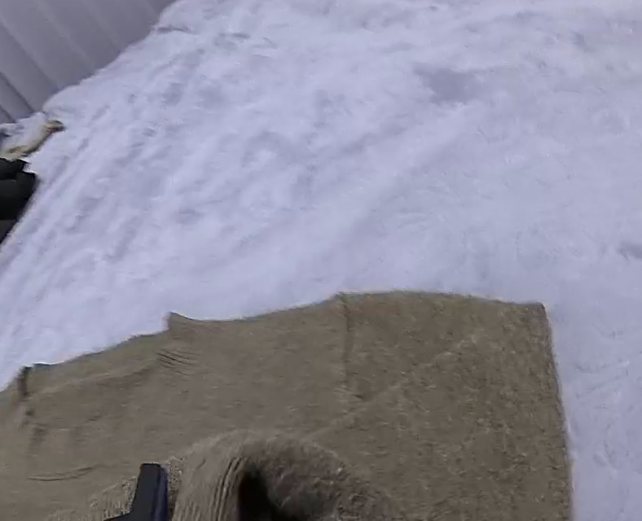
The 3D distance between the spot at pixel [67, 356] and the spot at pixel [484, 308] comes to 0.268 m.
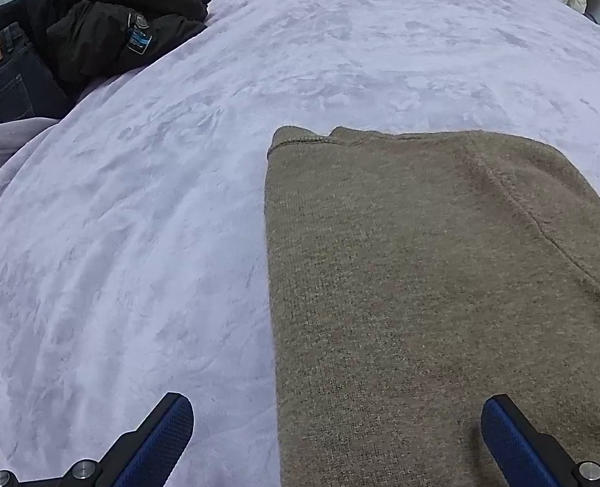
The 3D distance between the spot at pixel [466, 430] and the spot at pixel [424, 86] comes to 0.352 m.
